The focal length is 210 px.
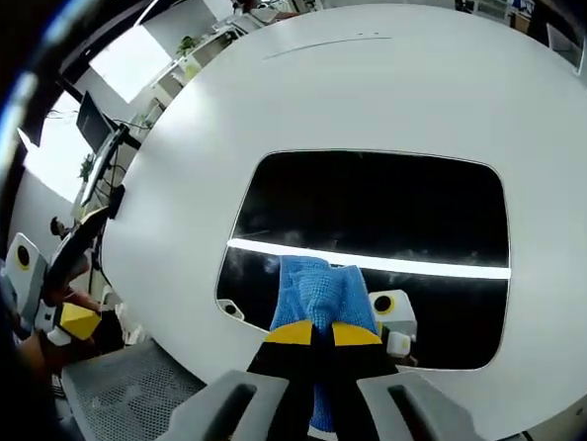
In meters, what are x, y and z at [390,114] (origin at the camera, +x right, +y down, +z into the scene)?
(0.097, -0.111, 0.177)

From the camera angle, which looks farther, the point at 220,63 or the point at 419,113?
the point at 220,63

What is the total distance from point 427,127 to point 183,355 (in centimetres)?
34.0

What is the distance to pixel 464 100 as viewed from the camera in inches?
5.91

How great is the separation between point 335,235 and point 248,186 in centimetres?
10.5

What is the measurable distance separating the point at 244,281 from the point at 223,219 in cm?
7.2

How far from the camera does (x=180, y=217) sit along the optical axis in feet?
0.788

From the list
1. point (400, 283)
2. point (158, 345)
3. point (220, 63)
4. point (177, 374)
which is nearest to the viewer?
point (400, 283)

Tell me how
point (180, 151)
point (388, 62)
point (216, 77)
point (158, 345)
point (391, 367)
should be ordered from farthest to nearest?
point (216, 77) → point (180, 151) → point (388, 62) → point (158, 345) → point (391, 367)

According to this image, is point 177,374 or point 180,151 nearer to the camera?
point 177,374

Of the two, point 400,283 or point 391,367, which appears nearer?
point 391,367

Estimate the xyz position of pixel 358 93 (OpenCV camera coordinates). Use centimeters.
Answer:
(7.4, -15.3, 20.7)

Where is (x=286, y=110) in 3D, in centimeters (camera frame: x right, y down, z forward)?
(-1.2, -14.0, 23.9)

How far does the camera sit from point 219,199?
21.9 cm

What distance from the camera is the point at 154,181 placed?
1.054ft

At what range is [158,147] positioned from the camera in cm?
38.8

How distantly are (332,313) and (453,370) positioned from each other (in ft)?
0.333

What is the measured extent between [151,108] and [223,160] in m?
4.809

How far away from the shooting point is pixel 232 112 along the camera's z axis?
0.293 meters

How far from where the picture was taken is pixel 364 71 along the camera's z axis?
0.224 meters

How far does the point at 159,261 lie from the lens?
22.9cm

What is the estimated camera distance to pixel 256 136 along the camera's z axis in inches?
9.36

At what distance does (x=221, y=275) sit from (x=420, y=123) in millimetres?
239
